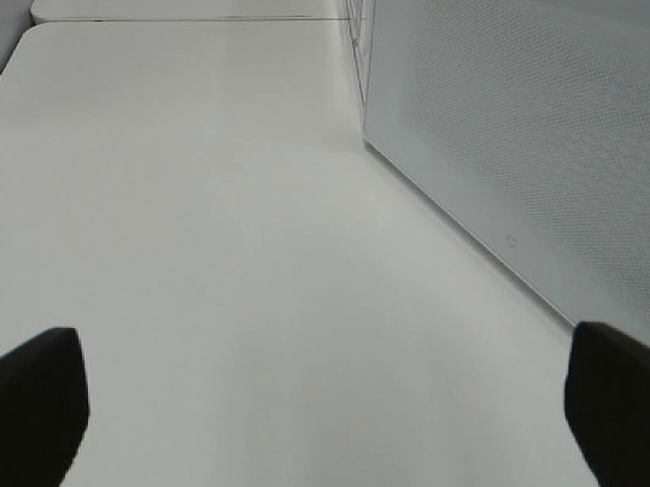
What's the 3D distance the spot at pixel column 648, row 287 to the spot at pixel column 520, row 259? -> Roughly 92 mm
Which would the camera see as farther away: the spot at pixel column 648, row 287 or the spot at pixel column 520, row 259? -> The spot at pixel column 520, row 259
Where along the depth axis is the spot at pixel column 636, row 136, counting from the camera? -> Roughly 284 mm
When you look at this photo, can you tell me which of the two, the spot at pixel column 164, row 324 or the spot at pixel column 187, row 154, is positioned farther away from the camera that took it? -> The spot at pixel column 187, row 154
